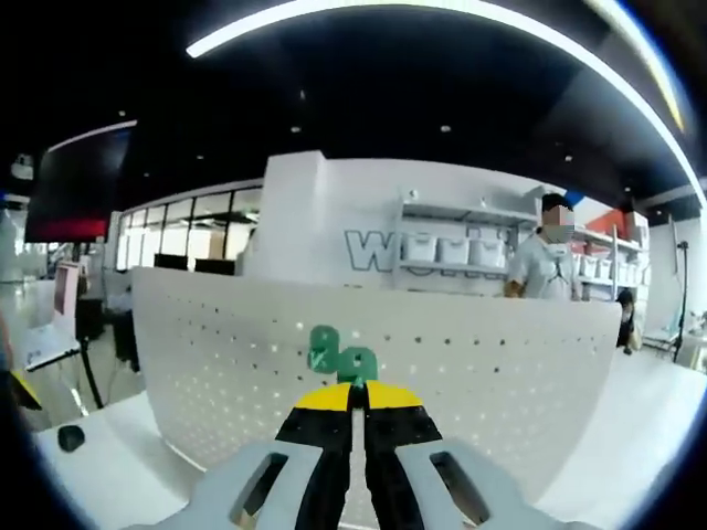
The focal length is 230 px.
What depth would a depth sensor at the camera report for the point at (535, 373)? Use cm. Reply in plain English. About 16 centimetres from the camera.
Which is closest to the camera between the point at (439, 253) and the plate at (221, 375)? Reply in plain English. Looks like the plate at (221, 375).
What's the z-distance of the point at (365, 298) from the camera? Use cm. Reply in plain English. The point at (365, 298) sits about 19 centimetres away.
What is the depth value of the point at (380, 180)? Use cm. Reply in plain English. 268 centimetres from the camera.
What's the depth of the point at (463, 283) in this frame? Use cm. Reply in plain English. The point at (463, 283) sits about 252 centimetres away.
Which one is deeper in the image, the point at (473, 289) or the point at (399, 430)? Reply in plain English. The farther one is the point at (473, 289).
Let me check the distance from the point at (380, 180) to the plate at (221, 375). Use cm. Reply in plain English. They're about 280 centimetres apart.
